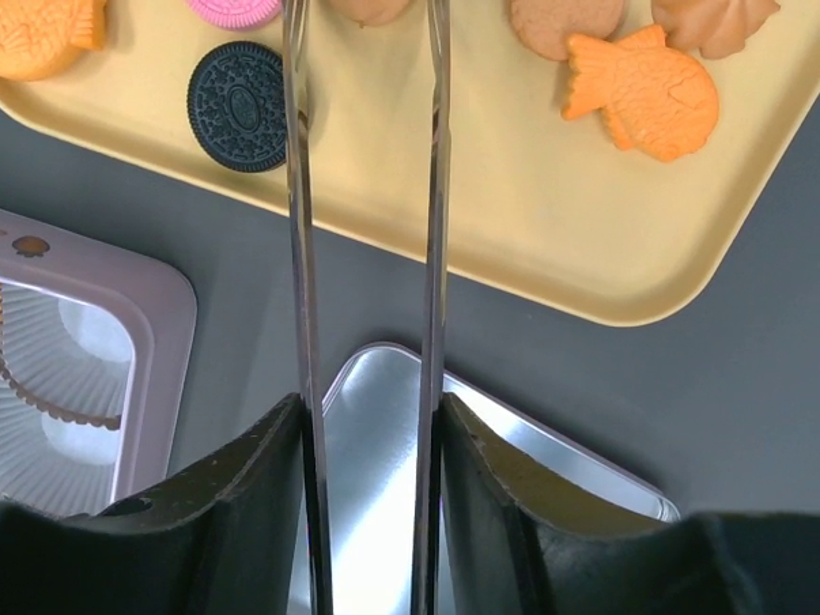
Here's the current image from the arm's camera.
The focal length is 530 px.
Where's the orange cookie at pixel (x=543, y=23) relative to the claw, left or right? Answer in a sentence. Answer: That's right.
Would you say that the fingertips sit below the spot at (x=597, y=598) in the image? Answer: No.
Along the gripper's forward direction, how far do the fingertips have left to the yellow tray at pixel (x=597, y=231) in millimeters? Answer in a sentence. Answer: The yellow tray is 93 millimetres ahead.
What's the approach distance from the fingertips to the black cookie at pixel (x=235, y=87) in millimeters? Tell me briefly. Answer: Around 117 millimetres forward.
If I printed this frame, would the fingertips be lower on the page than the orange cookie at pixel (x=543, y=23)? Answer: Yes.
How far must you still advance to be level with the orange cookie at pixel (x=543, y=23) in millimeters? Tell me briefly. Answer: Still 126 millimetres.
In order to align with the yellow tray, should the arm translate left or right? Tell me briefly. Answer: Right, as far as I can tell.
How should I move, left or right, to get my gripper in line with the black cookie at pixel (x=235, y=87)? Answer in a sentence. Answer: I'm going with left.
